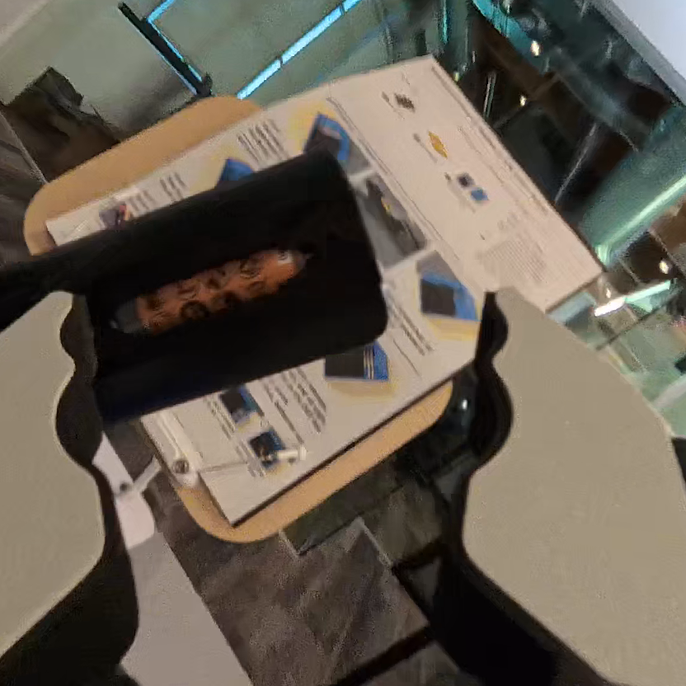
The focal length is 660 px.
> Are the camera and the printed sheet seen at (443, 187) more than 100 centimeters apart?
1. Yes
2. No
2.
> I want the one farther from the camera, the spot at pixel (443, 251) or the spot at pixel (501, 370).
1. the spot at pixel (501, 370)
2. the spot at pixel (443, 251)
2.
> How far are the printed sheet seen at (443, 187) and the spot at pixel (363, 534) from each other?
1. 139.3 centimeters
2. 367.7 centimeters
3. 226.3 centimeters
2.
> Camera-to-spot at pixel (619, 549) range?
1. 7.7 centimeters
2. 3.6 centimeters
1.
